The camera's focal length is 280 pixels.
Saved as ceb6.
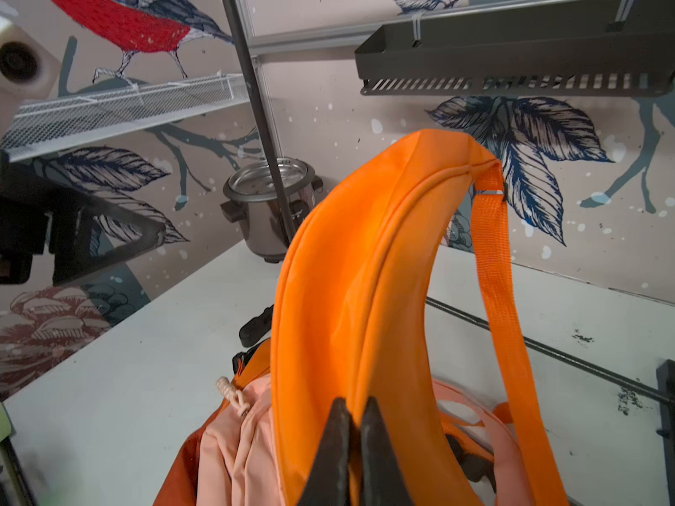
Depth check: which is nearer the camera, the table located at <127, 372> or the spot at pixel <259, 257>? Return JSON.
{"result": "table located at <127, 372>"}
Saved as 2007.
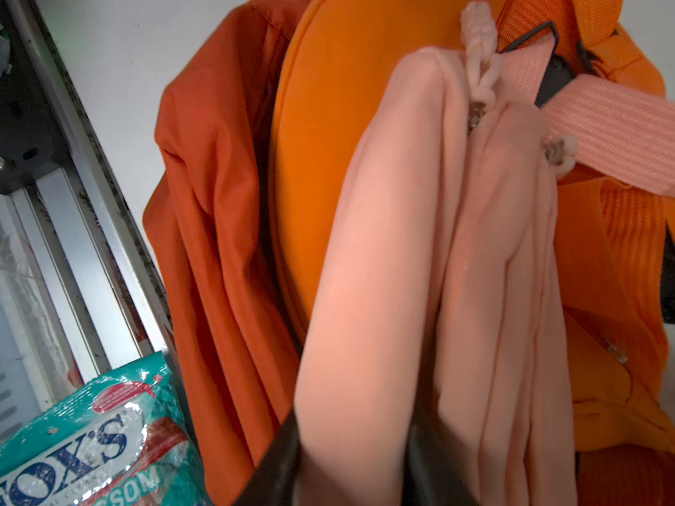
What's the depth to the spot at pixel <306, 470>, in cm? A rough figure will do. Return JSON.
{"result_cm": 7}
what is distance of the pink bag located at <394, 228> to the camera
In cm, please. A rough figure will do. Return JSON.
{"result_cm": 7}
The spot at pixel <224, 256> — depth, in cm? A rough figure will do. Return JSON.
{"result_cm": 12}
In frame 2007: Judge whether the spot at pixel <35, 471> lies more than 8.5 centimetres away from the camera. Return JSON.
{"result": true}
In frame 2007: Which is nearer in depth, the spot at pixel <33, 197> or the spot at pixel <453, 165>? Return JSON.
{"result": "spot at pixel <453, 165>"}
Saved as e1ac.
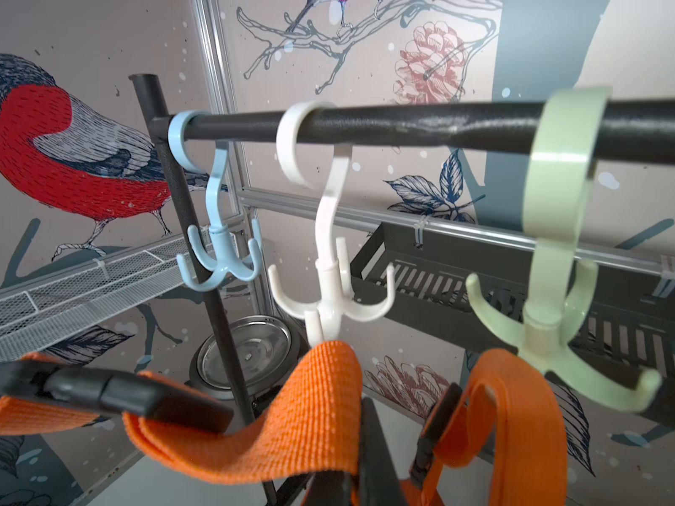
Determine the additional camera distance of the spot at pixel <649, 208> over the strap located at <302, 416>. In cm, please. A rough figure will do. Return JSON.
{"result_cm": 23}
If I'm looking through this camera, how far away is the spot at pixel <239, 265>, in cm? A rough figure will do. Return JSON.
{"result_cm": 26}
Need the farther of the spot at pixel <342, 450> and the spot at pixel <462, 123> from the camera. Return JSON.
{"result": "spot at pixel <462, 123>"}
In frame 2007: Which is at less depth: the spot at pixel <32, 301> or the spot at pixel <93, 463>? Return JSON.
{"result": "spot at pixel <93, 463>"}
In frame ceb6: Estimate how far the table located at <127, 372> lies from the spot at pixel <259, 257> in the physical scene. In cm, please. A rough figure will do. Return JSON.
{"result_cm": 33}
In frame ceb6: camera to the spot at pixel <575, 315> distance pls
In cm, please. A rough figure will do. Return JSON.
{"result_cm": 47}
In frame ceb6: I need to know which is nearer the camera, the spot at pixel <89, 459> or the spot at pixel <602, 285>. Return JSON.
{"result": "spot at pixel <89, 459>"}
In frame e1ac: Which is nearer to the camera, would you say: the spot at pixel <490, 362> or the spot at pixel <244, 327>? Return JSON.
{"result": "spot at pixel <490, 362>"}
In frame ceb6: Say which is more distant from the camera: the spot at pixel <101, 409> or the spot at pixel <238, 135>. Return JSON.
{"result": "spot at pixel <238, 135>"}
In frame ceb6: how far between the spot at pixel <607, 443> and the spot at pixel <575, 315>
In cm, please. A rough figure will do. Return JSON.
{"result_cm": 20}
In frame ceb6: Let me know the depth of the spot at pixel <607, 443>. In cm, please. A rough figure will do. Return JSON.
{"result_cm": 33}
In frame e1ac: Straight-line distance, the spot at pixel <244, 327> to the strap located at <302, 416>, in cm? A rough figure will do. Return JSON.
{"result_cm": 61}
